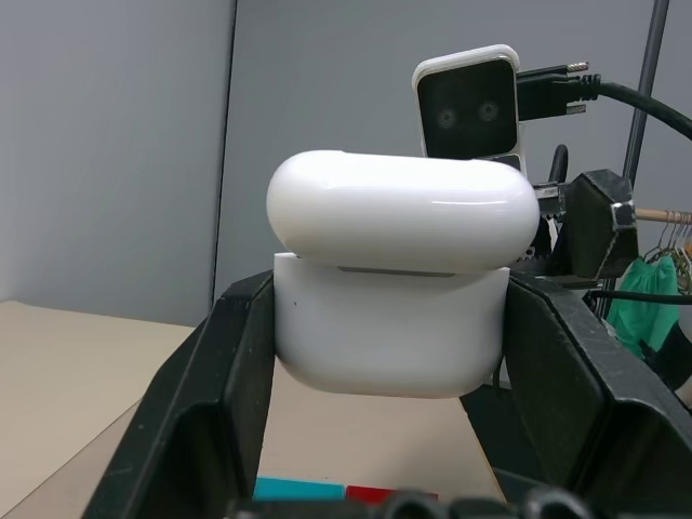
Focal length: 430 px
the point at x=317, y=268 to the point at x=289, y=203 dist (mm): 17
nearest to cam (the point at x=50, y=476|the point at x=268, y=359): point at x=268, y=359
the point at x=317, y=268 depth value (mm): 87
Distance (the point at x=296, y=229, the point at x=50, y=476) (mm): 413
camera-to-point at x=296, y=229 distance (mm): 76
more distant: the point at x=619, y=207 or the point at x=345, y=256: point at x=619, y=207
distance from camera to the point at x=289, y=203 (mm): 76
